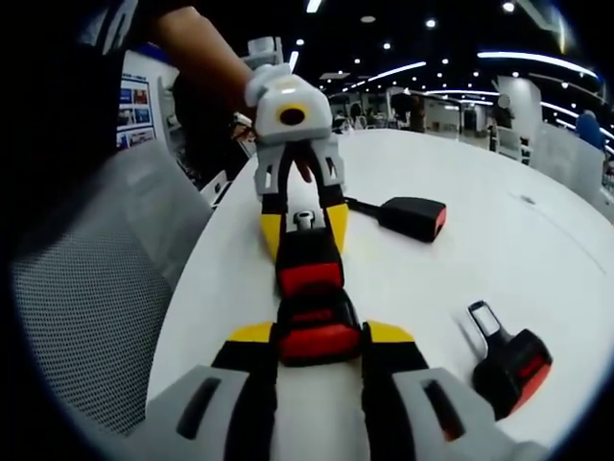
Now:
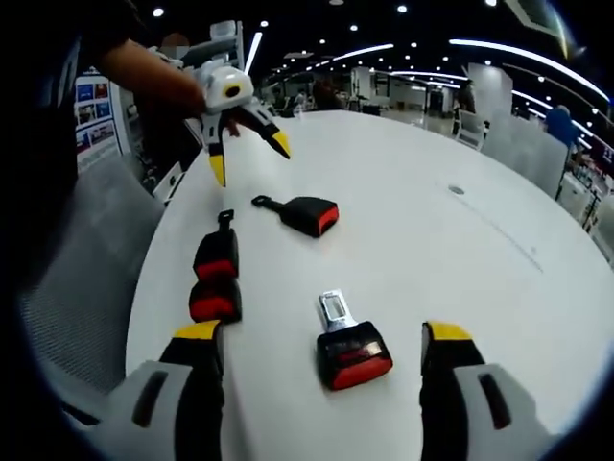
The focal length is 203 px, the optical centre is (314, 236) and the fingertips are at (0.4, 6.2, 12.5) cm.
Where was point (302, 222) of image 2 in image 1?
[411, 224]
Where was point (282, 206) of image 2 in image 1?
[377, 207]
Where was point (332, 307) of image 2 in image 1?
[486, 320]
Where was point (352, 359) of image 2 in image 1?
[530, 372]
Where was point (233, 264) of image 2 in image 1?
[339, 270]
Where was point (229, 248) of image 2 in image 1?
[328, 251]
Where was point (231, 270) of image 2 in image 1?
[339, 276]
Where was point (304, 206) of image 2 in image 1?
[410, 207]
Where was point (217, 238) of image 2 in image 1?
[306, 238]
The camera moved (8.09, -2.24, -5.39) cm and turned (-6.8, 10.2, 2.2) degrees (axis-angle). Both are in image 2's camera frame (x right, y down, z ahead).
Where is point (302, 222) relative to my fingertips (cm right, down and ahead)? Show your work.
In image 1: (411, 224)
Lens distortion: too large to triangulate
Depth ~ 25.9 cm
Right of the camera = (x - centre x) * depth / focal length = (302 - 314) * 25.9 / 203 = -1.5 cm
Down from the camera = (y - centre y) * depth / focal length = (222 - 236) * 25.9 / 203 = -1.8 cm
Offset = (right, down, depth) - fingertips = (-1.5, -1.8, 25.9) - (0.4, 6.2, 12.5) = (-1.9, -8.0, 13.4) cm
Would the fingertips close on that exact spot? no
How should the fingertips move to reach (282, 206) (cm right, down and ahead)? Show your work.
In image 1: (377, 207)
Lens distortion: small
Corrected for the turn = (377, 207) rotated by (6.8, -10.2, -2.2) degrees = (339, 182)
Parallax in x = 339 - 282 = 57 px
Pixels from centre = 339 - 314 = 25 px
Depth = (focal length * move right - pixels from centre * move ahead) / parallax = (203 * 8.09 - 25 * (-5.39)) / 57 = (1642.27 - (-134.75)) / 57 = 1777.02 / 57 = 31.2 cm
Right of the camera = (x - centre x) * depth / focal length = (282 - 314) * 31.2 / 203 = -4.9 cm
Down from the camera = (y - centre y) * depth / focal length = (206 - 236) * 31.2 / 203 = -4.6 cm
Offset = (right, down, depth) - fingertips = (-4.9, -4.6, 31.2) - (0.4, 6.2, 12.5) = (-5.3, -10.8, 18.7) cm
Would the fingertips close on that exact spot? no
